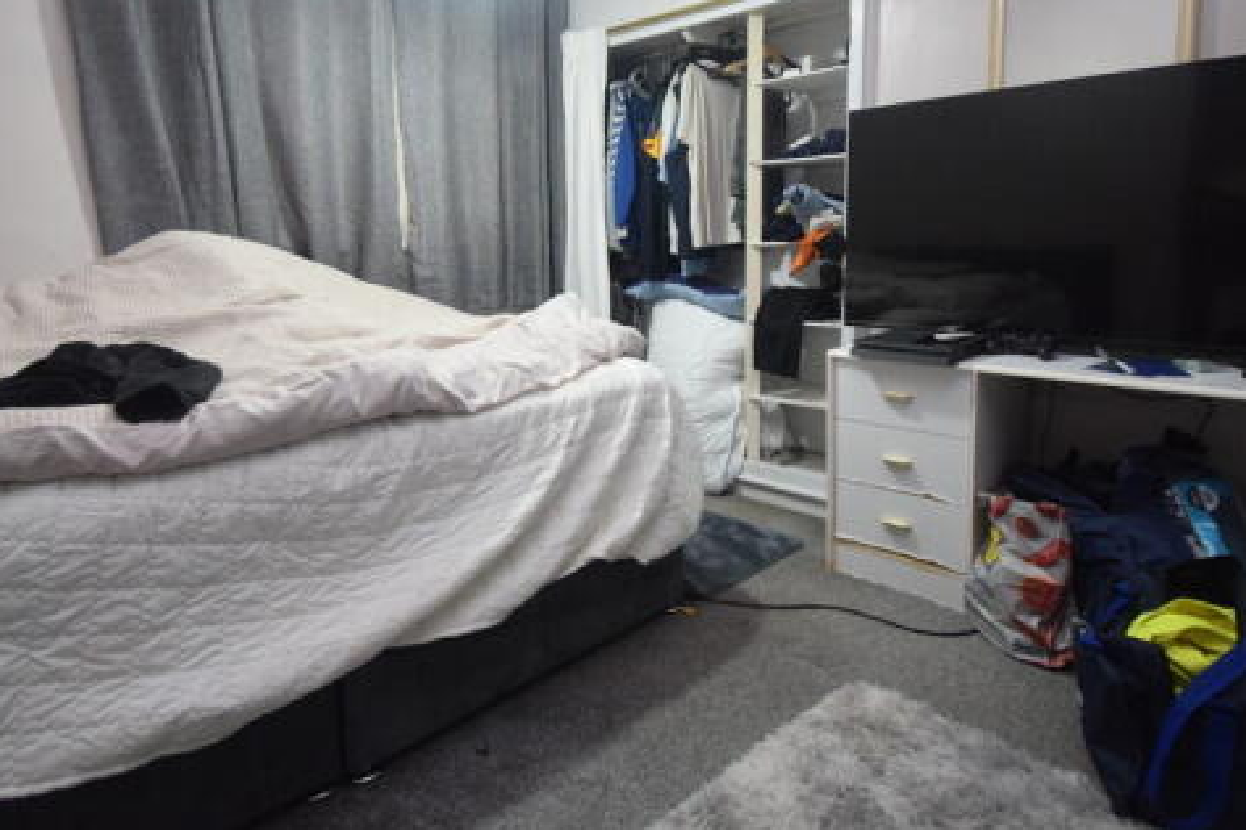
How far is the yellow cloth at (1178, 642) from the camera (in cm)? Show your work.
Edge pixels: (1124, 633), (1239, 637)
Actual size ≈ 22.9 cm
Size in pixels = √((1239 - 1124)² + (637 - 633)²) = 115 px
Focal length ≈ 720 px
Depth = focal length × actual size / size in pixels = 720 × 22.9 / 115 = 143.4 cm
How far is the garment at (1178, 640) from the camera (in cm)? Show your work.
Edge pixels: (1124, 633), (1239, 637)
Actual size ≈ 22.9 cm
Size in pixels = √((1239 - 1124)² + (637 - 633)²) = 115 px
Depth = focal length × actual size / size in pixels = 720 × 22.9 / 115 = 143.4 cm
